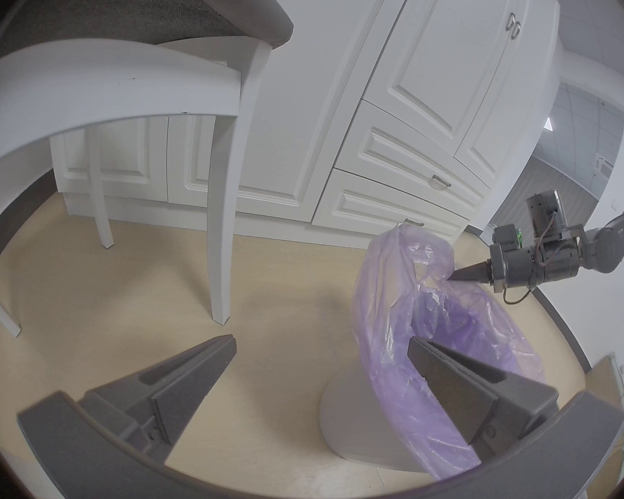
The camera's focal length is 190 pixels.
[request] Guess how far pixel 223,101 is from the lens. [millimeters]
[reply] That's 115 millimeters.
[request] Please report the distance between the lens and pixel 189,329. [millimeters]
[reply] 309 millimeters.
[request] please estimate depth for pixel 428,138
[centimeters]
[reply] About 45.3 centimeters from the camera.
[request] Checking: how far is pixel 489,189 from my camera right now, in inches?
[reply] 25.7 inches from the camera.
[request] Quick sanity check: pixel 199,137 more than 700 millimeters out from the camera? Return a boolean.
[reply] false
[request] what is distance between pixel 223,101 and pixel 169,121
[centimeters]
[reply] That's roughly 34.5 centimeters.
